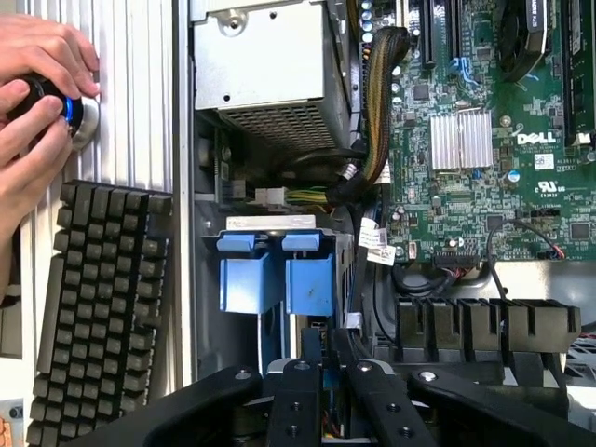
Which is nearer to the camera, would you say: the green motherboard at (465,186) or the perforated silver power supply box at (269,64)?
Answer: The perforated silver power supply box.
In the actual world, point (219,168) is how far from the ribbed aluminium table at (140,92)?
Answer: 24.2 centimeters.
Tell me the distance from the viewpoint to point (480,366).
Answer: 20.9 centimeters.
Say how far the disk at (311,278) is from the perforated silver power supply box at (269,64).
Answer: 10.2 centimeters.
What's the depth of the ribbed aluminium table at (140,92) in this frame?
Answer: 37.8 centimeters.
